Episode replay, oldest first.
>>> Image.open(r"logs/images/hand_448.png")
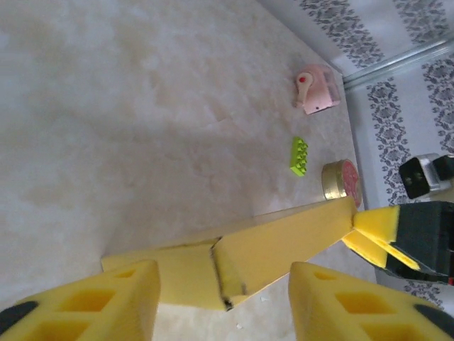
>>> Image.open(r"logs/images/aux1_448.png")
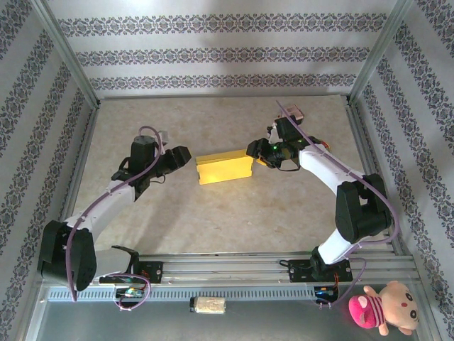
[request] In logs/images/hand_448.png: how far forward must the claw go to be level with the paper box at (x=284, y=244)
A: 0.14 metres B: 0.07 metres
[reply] B
